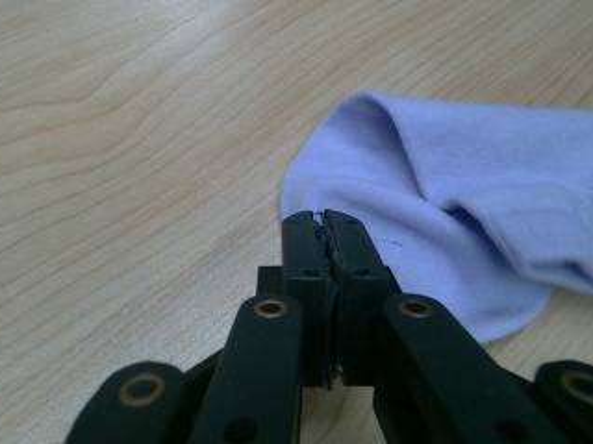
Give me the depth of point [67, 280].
Roughly 10.5cm
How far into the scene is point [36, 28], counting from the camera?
Roughly 14.7cm
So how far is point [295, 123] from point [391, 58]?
Roughly 5.3cm
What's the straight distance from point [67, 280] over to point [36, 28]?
Roughly 10.6cm
